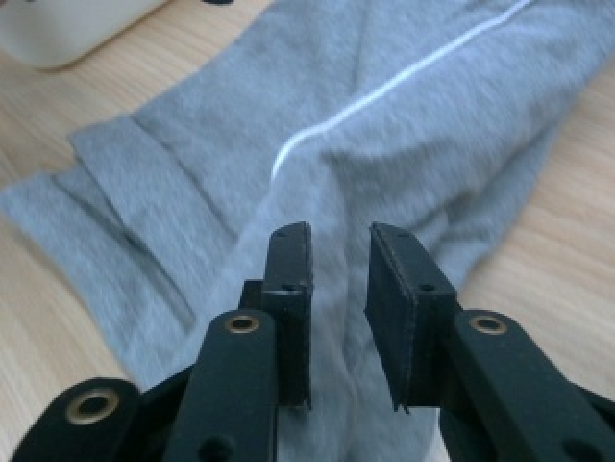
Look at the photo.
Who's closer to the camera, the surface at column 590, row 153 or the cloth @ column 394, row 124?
The cloth @ column 394, row 124 is the nearer one.
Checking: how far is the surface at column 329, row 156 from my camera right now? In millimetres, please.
Maybe 144 millimetres.
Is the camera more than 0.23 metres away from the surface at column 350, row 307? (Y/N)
N
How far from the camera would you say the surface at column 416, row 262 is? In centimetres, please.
I'd estimate 8.4 centimetres.
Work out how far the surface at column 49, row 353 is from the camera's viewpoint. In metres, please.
Around 0.174 metres.
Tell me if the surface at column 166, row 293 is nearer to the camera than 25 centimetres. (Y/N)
Y
